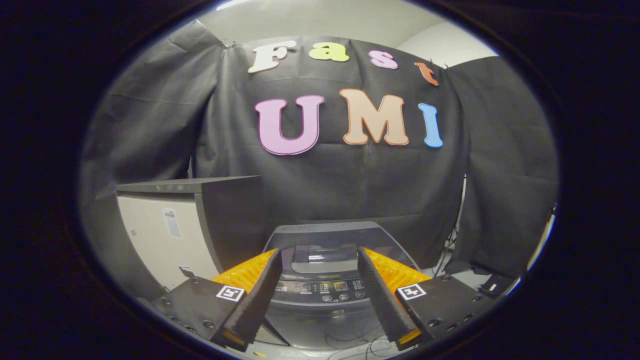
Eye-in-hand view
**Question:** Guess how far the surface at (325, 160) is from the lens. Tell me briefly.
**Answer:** 67.0 cm.

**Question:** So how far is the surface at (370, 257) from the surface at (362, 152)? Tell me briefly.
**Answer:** 60.7 cm

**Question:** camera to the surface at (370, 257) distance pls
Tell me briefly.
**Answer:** Maybe 12.3 cm.

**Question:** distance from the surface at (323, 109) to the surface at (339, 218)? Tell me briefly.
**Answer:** My estimate is 55.5 cm.

